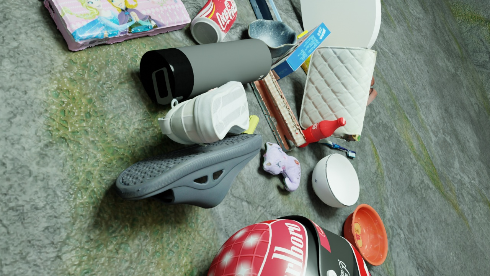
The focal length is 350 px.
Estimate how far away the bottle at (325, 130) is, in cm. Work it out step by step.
Edges: (298, 146), (345, 120)
Physical span across the view ≈ 11.1 cm
Span in pixels = √((345 - 298)² + (146 - 120)²) = 54 px
Distance from the camera = focal length · physical span / span in pixels = 350 · 11.1 / 54 = 71.9 cm
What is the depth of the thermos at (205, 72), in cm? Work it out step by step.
Edges: (139, 79), (272, 63)
Physical span across the view ≈ 23.1 cm
Span in pixels = √((272 - 139)² + (79 - 63)²) = 134 px
Distance from the camera = focal length · physical span / span in pixels = 350 · 23.1 / 134 = 60.3 cm
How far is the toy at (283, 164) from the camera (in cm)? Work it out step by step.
Edges: (265, 151), (299, 182)
Physical span across the view ≈ 9.0 cm
Span in pixels = √((299 - 265)² + (182 - 151)²) = 46 px
Distance from the camera = focal length · physical span / span in pixels = 350 · 9.0 / 46 = 68.5 cm
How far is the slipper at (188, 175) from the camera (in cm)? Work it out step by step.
Edges: (116, 189), (260, 150)
Physical span across the view ≈ 22.0 cm
Span in pixels = √((260 - 116)² + (189 - 150)²) = 149 px
Distance from the camera = focal length · physical span / span in pixels = 350 · 22.0 / 149 = 51.7 cm
